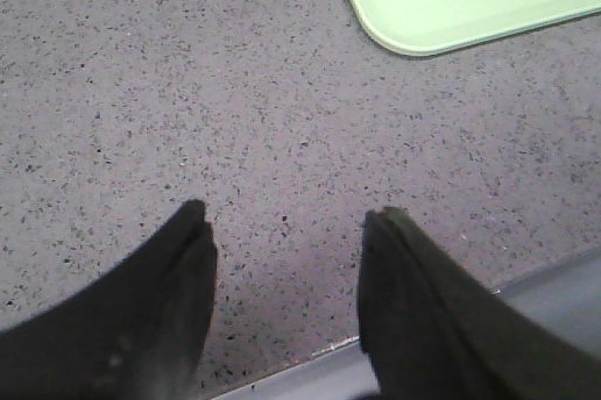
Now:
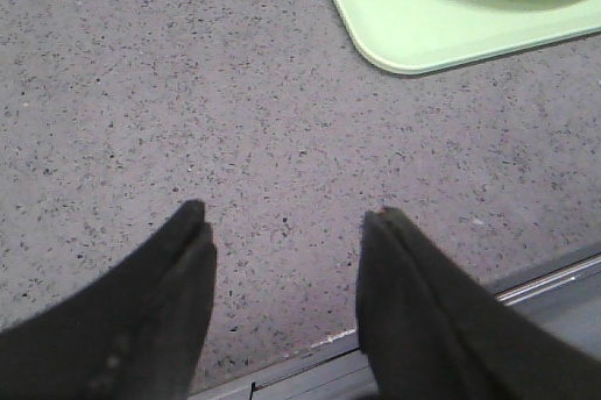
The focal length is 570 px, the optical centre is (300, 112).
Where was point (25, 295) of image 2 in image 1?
[10, 303]
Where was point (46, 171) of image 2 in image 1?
[28, 168]
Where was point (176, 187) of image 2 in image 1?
[168, 184]
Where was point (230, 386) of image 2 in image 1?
[228, 395]
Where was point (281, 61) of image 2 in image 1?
[280, 41]
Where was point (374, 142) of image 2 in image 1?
[380, 131]
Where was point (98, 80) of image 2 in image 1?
[83, 66]
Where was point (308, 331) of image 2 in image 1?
[309, 340]
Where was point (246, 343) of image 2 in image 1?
[244, 352]
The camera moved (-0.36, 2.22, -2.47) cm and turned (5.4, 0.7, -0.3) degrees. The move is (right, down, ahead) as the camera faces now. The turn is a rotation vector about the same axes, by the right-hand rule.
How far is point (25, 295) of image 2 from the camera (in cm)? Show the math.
Match in image 1: (10, 303)
Lens distortion: small
Corrected for the turn = (10, 303) rotated by (-5.4, -0.7, 0.3) degrees = (-11, 365)
Shift in y = 365 − 295 = 70 px
Pixels from centre = 365 − 112 = 253 px
Depth = (focal length × move down − pixels from centre × move ahead) ÷ shift = (570 × 2.22 − 253 × (-2.47)) ÷ 70 = (1265.4 − (-624.91)) ÷ 70 = 1890.31 ÷ 70 = 27.0 cm
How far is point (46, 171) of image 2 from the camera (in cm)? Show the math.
Match in image 1: (28, 168)
Lens distortion: small
Corrected for the turn = (28, 168) rotated by (-5.4, -0.7, 0.3) degrees = (15, 222)
Shift in y = 222 − 171 = 51 px
Pixels from centre = 222 − 112 = 110 px
Depth = (focal length × move down − pixels from centre × move ahead) ÷ shift = (570 × 2.22 − 110 × (-2.47)) ÷ 51 = (1265.4 − (-271.7)) ÷ 51 = 1537.1 ÷ 51 = 30.1 cm
